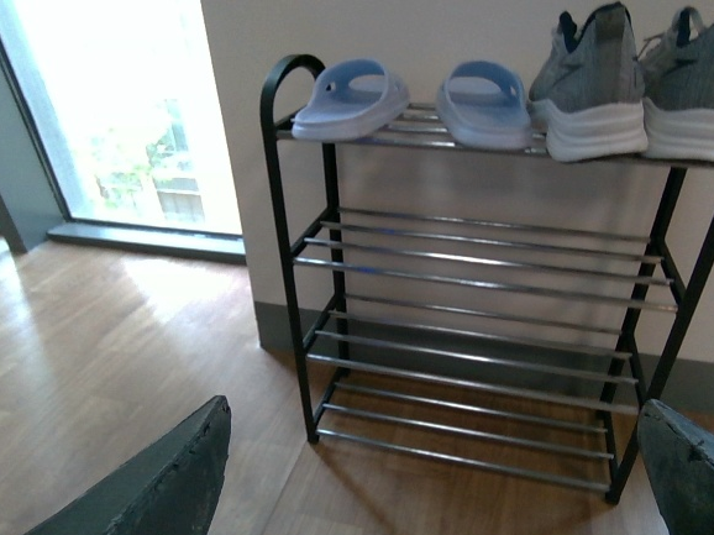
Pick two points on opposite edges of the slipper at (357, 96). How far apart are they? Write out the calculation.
True size ≈ 13.5 cm
Edges: (292, 128), (396, 77)
Apparent size = √((396 - 292)² + (128 - 77)²) = 116 px
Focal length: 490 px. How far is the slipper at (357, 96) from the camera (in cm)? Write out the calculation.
Depth = focal length · true size / apparent size = 490 · 13.5 / 116 = 57.0 cm
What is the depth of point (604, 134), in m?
0.485
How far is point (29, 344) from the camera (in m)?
1.221
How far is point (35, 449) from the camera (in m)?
0.948
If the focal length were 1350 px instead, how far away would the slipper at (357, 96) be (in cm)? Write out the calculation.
Depth = focal length · true size / apparent size = 1350 · 13.5 / 116 = 157.1 cm
